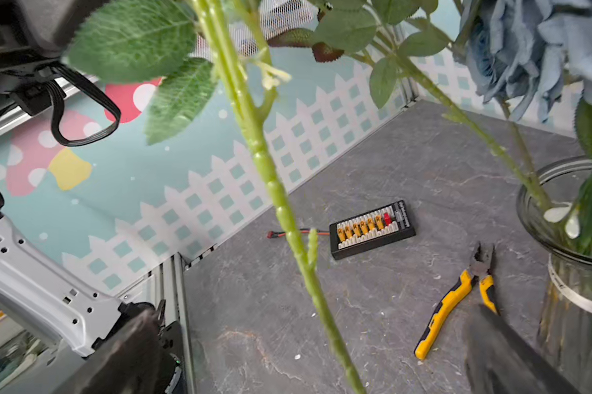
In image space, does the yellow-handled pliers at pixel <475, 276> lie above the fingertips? yes
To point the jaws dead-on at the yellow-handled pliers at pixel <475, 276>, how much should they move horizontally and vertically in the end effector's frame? 8.7 inches right, 9.5 inches down
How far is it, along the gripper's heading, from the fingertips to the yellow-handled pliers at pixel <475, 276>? 10.3 inches
